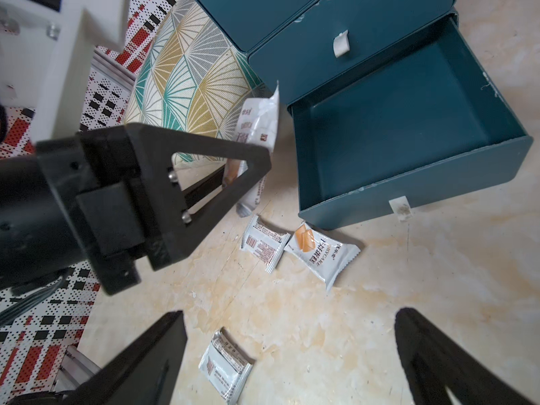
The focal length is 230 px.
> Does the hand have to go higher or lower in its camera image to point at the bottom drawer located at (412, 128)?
up
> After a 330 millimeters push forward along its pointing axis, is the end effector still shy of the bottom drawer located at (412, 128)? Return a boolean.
false
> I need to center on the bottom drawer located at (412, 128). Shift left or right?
right
